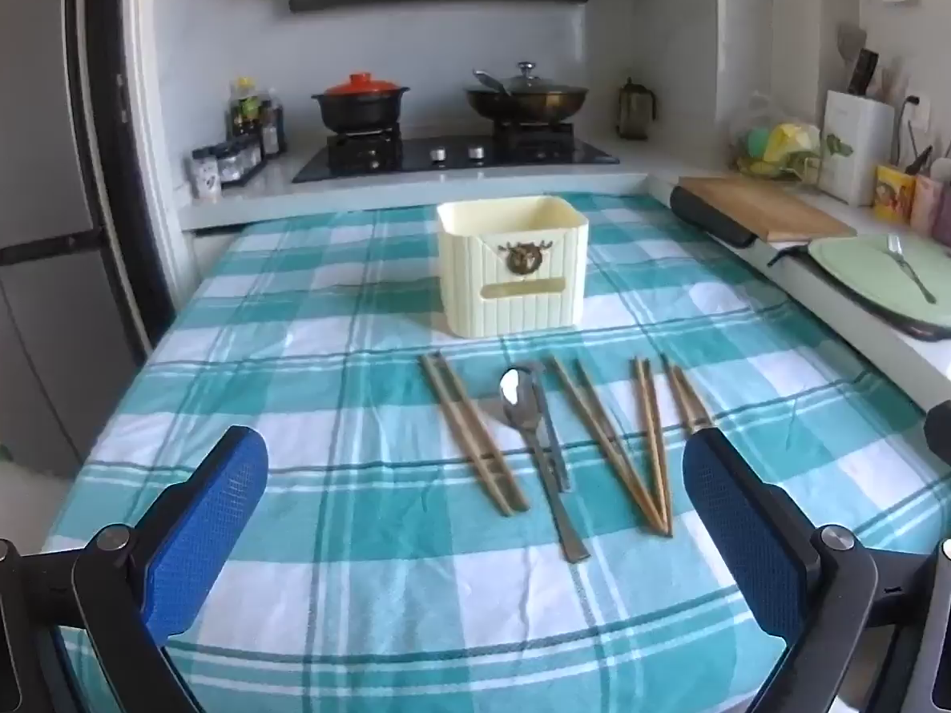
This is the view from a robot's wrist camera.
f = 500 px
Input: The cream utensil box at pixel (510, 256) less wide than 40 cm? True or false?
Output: true
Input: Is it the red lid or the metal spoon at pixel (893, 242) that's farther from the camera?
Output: I'd go with the red lid.
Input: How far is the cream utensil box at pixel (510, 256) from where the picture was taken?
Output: Looks like 52 cm.
